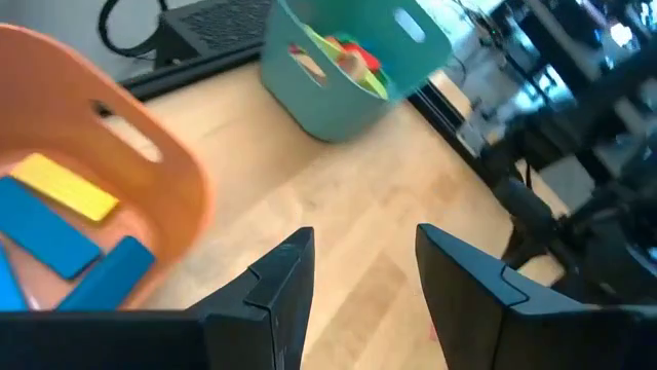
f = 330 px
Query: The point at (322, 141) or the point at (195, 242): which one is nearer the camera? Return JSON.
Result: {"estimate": "point at (195, 242)"}
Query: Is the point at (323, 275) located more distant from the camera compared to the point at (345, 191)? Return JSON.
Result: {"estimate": false}
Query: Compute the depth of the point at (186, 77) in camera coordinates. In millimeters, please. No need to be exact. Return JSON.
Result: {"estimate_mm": 369}
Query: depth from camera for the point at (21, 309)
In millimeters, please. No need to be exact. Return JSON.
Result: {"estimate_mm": 218}
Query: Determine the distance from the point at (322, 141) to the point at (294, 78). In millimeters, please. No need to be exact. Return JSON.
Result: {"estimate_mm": 92}
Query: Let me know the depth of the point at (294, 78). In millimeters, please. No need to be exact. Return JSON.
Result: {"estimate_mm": 396}
